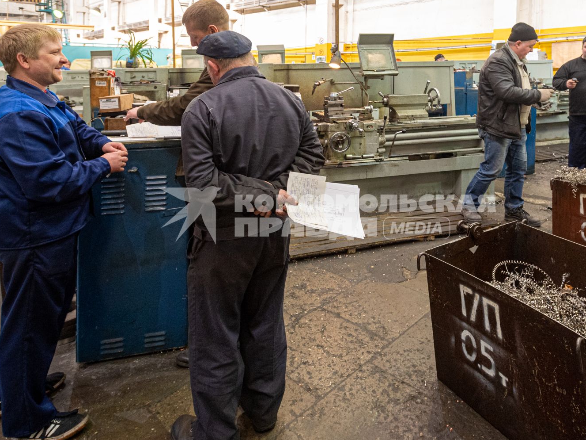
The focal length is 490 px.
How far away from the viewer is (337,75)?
4.12m

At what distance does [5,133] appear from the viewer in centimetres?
141

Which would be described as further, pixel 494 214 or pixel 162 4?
pixel 162 4

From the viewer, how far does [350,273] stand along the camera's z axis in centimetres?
293

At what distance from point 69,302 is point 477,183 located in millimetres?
2859

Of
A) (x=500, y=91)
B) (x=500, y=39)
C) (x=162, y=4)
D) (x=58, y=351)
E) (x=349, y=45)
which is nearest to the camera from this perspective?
(x=58, y=351)

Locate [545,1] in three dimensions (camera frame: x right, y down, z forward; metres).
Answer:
(4.23, -3.65, 7.96)

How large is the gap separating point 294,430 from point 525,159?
2.86 metres

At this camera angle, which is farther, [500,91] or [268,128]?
[500,91]

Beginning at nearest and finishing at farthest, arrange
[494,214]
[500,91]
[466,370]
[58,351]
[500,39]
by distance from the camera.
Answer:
[466,370]
[58,351]
[500,91]
[494,214]
[500,39]

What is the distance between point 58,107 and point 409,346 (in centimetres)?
162

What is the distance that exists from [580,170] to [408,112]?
1.49m

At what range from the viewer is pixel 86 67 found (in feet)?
30.3

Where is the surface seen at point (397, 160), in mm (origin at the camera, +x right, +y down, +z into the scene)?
(773, -436, 3579)

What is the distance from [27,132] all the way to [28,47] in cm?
28

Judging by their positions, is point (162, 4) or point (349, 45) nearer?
point (349, 45)

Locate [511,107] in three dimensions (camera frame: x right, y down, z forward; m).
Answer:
(1.53, -0.79, 3.35)

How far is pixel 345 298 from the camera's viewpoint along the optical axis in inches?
102

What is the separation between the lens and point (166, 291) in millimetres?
2072

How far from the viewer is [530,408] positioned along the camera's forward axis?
137 cm

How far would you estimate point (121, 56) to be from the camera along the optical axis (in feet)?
30.1

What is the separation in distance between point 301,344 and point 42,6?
19.8 m

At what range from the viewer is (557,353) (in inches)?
47.0
